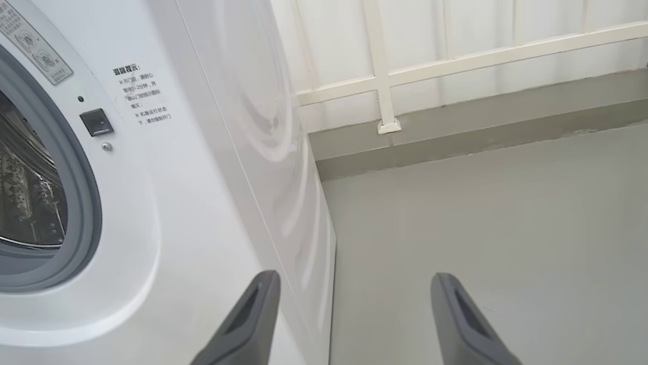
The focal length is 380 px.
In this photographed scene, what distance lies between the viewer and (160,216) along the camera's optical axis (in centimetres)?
38.0

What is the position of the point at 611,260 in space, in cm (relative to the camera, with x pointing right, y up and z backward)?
(49.4, -13.2, -61.5)

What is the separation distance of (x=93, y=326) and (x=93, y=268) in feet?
0.301

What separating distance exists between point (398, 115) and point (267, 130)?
842mm

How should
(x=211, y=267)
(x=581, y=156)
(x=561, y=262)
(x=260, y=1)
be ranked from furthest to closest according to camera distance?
(x=581, y=156)
(x=561, y=262)
(x=260, y=1)
(x=211, y=267)

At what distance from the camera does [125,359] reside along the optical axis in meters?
0.489

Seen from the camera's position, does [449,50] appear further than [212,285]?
Yes

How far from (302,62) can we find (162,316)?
0.851m

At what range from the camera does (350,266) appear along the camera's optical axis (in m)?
0.790

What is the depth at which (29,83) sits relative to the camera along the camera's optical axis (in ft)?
1.135

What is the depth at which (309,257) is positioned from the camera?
1.947ft

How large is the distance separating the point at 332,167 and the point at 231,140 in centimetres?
75.1

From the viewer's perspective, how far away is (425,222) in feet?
2.797

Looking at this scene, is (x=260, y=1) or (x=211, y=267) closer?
(x=211, y=267)

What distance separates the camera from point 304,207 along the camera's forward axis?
0.621 metres

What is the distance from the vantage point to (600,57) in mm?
1142

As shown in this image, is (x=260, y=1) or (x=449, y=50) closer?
(x=260, y=1)

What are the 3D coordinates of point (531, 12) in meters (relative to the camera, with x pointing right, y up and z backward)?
(0.568, 0.462, -1.046)

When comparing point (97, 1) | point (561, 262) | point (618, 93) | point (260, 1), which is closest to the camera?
point (97, 1)

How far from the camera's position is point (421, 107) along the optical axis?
1.247 m

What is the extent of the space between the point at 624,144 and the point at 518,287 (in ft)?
1.879

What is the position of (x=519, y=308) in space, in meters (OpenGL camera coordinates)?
(0.316, -0.202, -0.584)

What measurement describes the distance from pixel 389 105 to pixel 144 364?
0.896 metres
